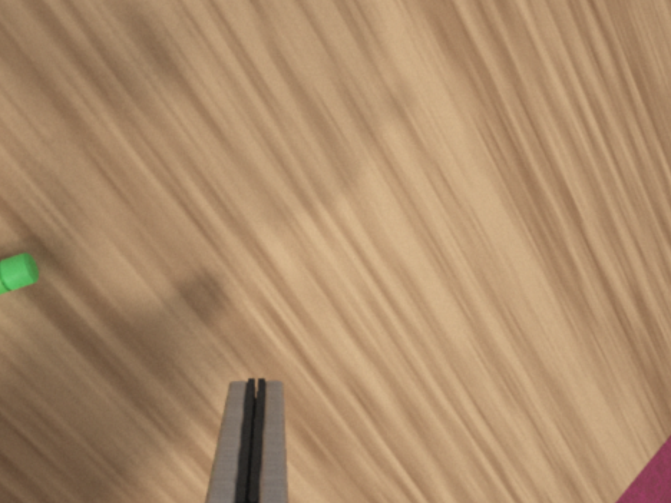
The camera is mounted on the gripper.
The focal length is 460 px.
**how far do the fingers have to go forward to get to the spot at pixel column 379, row 103
Give it in mm. Answer in a sentence.**
The spot at pixel column 379, row 103 lies ahead of the gripper tips, along the gripper axis, by 123 mm.

**Would moving the gripper 94 mm in its pointing direction leave it still before the spot at pixel column 508, row 189?**
Yes.

**Determine whether the gripper is lined up with the spot at pixel column 379, row 103 to a tolerance of 40 mm.**
No.

**The spot at pixel column 508, row 189 sits on which side of the fingers, left or right? Answer in a sentence.**
Measured against the claw, the spot at pixel column 508, row 189 lies right.

